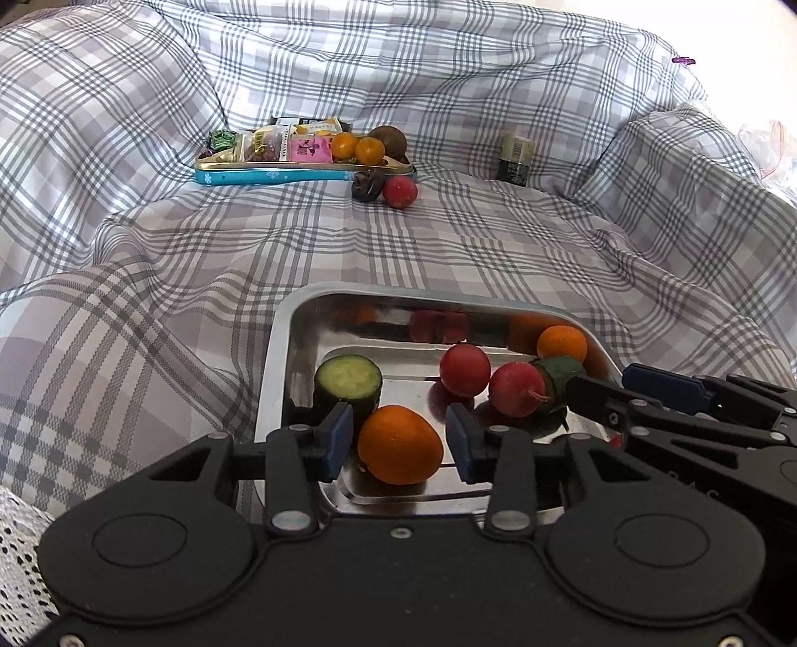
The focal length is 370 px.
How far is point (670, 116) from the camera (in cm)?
44.3
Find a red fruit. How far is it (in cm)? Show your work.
Pixel: (463, 365)
Edges: (465, 343), (465, 397)
Apparent size = 397 - 343 = 54 px
True size ~ 3.5 cm
Depth = focal length * true size / apparent size = 370 * 3.5 / 54 = 24.0 cm
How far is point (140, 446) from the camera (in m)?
0.101
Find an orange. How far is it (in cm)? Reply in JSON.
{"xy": [399, 448], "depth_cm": 16.4}
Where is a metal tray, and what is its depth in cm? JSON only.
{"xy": [322, 320], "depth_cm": 24.8}
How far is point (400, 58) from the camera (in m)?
0.503
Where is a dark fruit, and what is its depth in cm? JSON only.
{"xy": [369, 182], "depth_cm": 41.2}
